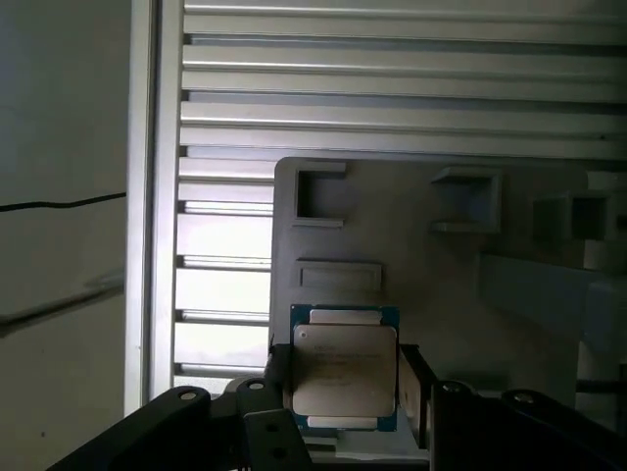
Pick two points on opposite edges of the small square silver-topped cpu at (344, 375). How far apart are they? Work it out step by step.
True size: about 4.2 cm
Edge pixels: (344, 325), (344, 426)
Size in the image = 426 - 325 = 101 px
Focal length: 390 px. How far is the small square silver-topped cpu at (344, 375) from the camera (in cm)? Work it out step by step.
Distance from the camera = focal length * true size / size in the image = 390 * 4.2 / 101 = 16.2 cm
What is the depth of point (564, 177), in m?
0.267
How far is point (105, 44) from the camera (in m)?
1.095
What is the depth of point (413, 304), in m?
0.270
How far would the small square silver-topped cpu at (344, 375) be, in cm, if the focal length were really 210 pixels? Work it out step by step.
Distance from the camera = focal length * true size / size in the image = 210 * 4.2 / 101 = 8.7 cm
